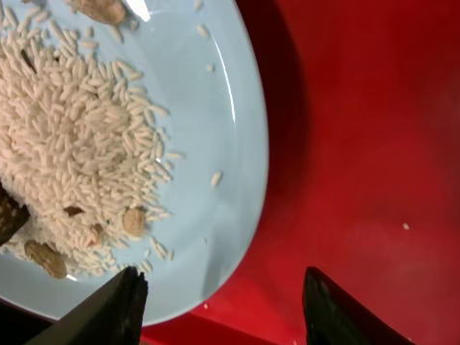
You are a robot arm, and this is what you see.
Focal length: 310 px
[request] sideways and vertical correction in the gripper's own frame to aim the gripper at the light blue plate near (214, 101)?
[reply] Left by 0.2 cm, up by 4.9 cm
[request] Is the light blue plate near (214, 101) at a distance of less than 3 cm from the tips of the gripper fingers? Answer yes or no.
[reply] No
